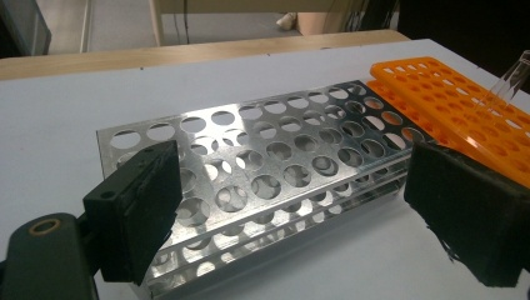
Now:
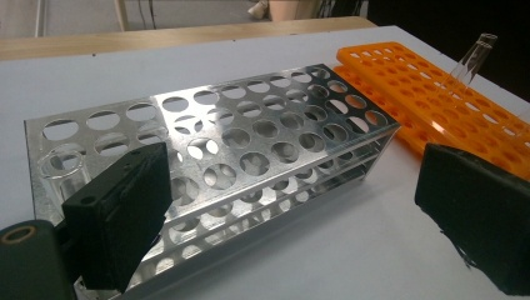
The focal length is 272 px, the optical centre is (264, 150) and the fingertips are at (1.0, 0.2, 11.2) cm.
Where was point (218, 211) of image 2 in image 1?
[265, 218]
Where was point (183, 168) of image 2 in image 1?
[232, 177]
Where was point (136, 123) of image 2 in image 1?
[189, 134]
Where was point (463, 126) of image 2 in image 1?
[503, 144]
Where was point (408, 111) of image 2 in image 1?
[443, 127]
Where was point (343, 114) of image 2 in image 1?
[379, 130]
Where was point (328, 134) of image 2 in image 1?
[364, 150]
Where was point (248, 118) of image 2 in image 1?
[289, 132]
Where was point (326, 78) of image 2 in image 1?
[362, 94]
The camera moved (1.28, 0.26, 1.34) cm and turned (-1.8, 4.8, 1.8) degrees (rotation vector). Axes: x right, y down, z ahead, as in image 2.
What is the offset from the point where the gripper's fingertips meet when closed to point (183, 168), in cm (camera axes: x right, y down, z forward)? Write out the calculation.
Match in image 1: (232, 177)
Lens distortion: small
Without the rotation = (232, 177) rotated by (1.8, -4.8, -1.8) degrees = (209, 170)
Disparity in x = 209 - 183 = 26 px
Pixels from centre = 209 - 264 = -55 px
Depth = (focal length * move right - pixels from centre * move ahead) / disparity = (272 * 1.28 - (-55) * 1.34) / 26 = (348.16 - (-73.7)) / 26 = 421.86 / 26 = 16.2 cm
Right of the camera = (x - centre x) * depth / focal length = (183 - 264) * 16.2 / 272 = -4.8 cm
Down from the camera = (y - centre y) * depth / focal length = (168 - 150) * 16.2 / 272 = 1.1 cm
Offset = (right, down, depth) - fingertips = (-4.8, 1.1, 16.2) - (1.0, 0.2, 11.2) = (-5.8, 0.9, 5.0) cm
Between the fingers? no
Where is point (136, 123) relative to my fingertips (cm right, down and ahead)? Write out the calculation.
Match in image 1: (189, 134)
Lens distortion: small
Without the rotation = (189, 134) rotated by (1.8, -4.8, -1.8) degrees = (163, 128)
Disparity in x = 163 - 136 = 27 px
Pixels from centre = 163 - 264 = -101 px
Depth = (focal length * move right - pixels from centre * move ahead) / disparity = (272 * 1.28 - (-101) * 1.34) / 27 = (348.16 - (-135.34)) / 27 = 483.5 / 27 = 17.9 cm
Right of the camera = (x - centre x) * depth / focal length = (136 - 264) * 17.9 / 272 = -8.4 cm
Down from the camera = (y - centre y) * depth / focal length = (123 - 150) * 17.9 / 272 = -1.8 cm
Offset = (right, down, depth) - fingertips = (-8.4, -1.8, 17.9) - (1.0, 0.2, 11.2) = (-9.4, -2.0, 6.7) cm
Between the fingers? no
